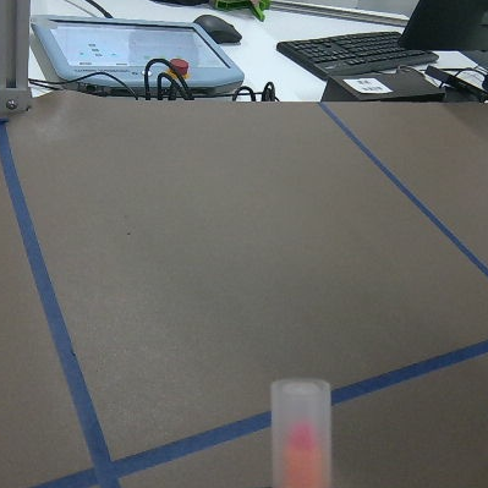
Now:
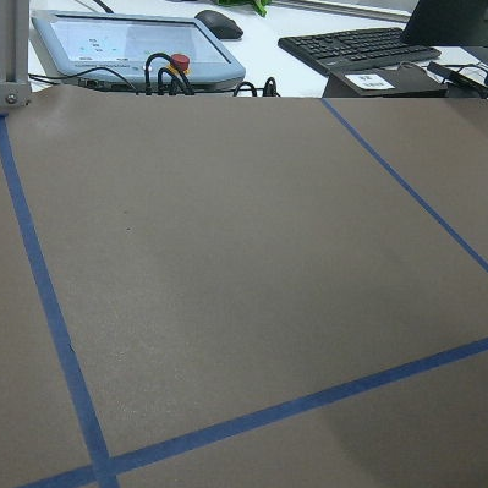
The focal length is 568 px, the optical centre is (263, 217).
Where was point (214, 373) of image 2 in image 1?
[215, 377]
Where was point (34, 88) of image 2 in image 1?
[35, 94]
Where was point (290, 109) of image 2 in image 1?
[289, 114]
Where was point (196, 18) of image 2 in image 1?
[195, 23]
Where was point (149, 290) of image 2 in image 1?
[150, 294]
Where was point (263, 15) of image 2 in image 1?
[262, 19]
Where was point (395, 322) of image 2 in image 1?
[395, 325]
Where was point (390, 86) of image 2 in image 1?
[389, 90]
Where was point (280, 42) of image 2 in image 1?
[279, 46]
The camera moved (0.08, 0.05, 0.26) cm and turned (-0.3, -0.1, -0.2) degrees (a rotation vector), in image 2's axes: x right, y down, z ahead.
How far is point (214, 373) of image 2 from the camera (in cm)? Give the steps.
In image 1: (215, 377)
Lens distortion: small
With the camera's turn undone = (215, 377) rotated by (0.3, 0.1, 0.2) degrees = (216, 374)
Parallax in x = 216 - 214 = 2 px, too small to triangulate
Depth by eye: about 37.2 cm
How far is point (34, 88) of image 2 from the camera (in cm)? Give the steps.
In image 1: (35, 94)
Lens distortion: small
With the camera's turn undone = (35, 94) rotated by (0.3, 0.1, 0.2) degrees = (36, 90)
Parallax in x = 36 - 34 = 2 px, too small to triangulate
Depth by eye: about 78.4 cm
